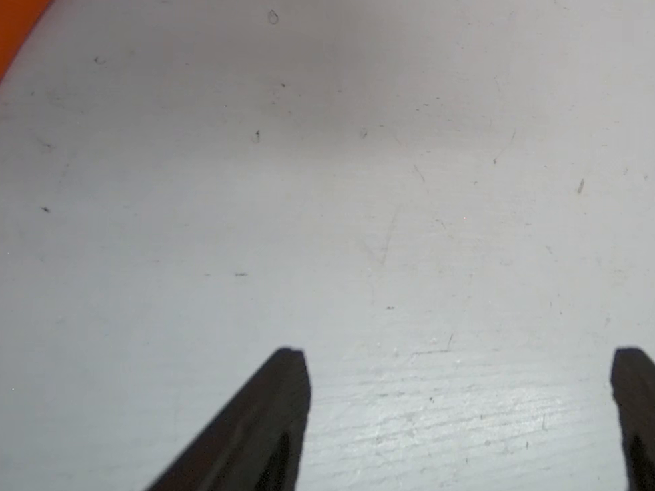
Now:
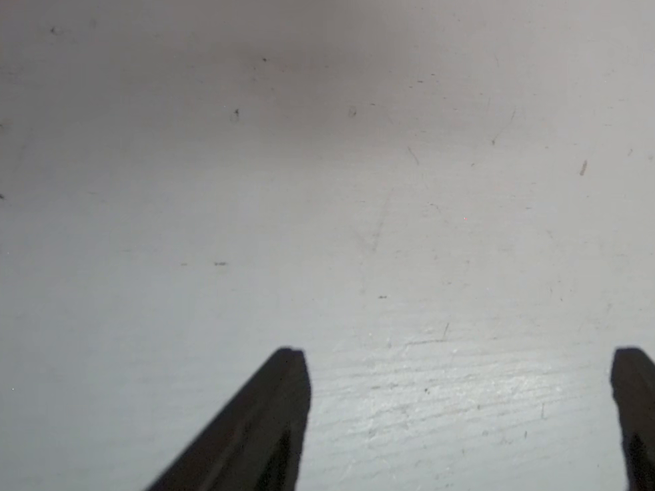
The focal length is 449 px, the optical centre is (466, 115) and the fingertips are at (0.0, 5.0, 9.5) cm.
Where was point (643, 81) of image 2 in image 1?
[637, 103]
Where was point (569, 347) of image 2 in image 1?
[569, 360]
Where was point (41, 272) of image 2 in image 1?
[78, 280]
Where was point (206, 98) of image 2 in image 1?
[230, 120]
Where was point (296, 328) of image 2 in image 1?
[308, 336]
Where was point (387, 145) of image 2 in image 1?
[395, 164]
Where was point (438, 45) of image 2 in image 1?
[443, 71]
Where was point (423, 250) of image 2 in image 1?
[428, 263]
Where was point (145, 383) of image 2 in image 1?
[169, 386]
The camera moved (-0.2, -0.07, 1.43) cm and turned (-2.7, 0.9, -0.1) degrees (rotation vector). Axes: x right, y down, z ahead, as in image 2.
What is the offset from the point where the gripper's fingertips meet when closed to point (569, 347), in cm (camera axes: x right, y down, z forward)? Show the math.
In image 1: (569, 360)
Lens distortion: small, but non-square pixels can throw off triangulation
Depth by eye ≈ 21.8 cm
Right of the camera ≈ 5.0 cm
Down from the camera ≈ 10.6 cm
From the fingertips = (right, down, depth) − fingertips = (5.0, 10.6, 21.8) − (0.0, 5.0, 9.5) = (5.0, 5.6, 12.3) cm
Would closing now pinch that exact spot? no
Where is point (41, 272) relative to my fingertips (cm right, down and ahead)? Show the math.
In image 1: (78, 280)
Lens distortion: small
With the camera's turn undone = (78, 280) rotated by (2.7, -0.9, 0.1) degrees = (72, 258)
Parallax in x = 72 − 41 = 31 px
Pixels from centre = 72 − 466 = -394 px
Depth = (focal length × move right − pixels from centre × move ahead) / parallax = (449 × (-0.2) − (-394) × 1.43) / 31 = (-89.8 − (-563.42)) / 31 = 473.62 / 31 = 15.3 cm
Right of the camera ≈ -14.6 cm
Down from the camera ≈ 5.0 cm
From the fingertips = (right, down, depth) − fingertips = (-14.6, 5.0, 15.3) − (0.0, 5.0, 9.5) = (-14.6, 0.0, 5.8) cm
Would closing now pinch that exact spot? no
